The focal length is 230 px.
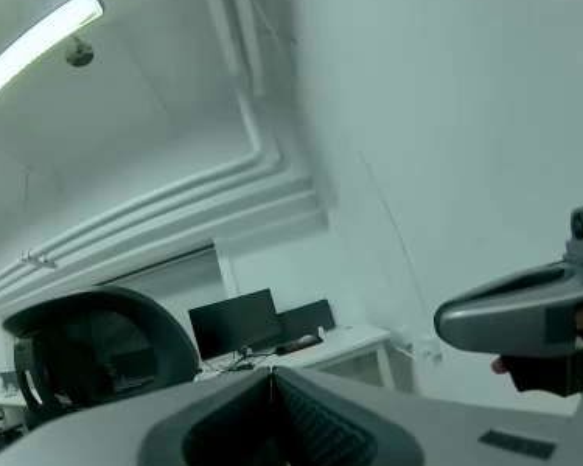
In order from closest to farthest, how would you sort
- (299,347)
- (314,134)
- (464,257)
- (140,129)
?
1. (464,257)
2. (299,347)
3. (314,134)
4. (140,129)

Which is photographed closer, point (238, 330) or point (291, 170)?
point (238, 330)

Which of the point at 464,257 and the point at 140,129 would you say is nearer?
the point at 464,257

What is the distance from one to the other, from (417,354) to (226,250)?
1588 millimetres

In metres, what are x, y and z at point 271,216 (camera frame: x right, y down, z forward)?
(-0.174, -0.143, 2.024)

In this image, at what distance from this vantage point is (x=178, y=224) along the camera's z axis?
1.924 metres

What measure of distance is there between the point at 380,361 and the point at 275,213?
138.4cm

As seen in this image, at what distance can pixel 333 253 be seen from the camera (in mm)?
1926

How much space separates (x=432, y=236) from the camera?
903mm

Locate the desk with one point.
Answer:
(349, 347)

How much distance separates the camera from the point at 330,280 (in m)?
1.867

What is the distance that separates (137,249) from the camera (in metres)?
1.967

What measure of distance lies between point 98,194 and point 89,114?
2.845 feet

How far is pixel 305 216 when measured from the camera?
2.020 meters

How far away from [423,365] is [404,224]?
2.571ft

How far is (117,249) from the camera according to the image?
6.221ft

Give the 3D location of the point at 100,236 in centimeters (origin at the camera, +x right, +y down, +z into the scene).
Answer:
(-162.0, 1.2, 162.5)

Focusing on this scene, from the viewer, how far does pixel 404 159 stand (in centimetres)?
95.0
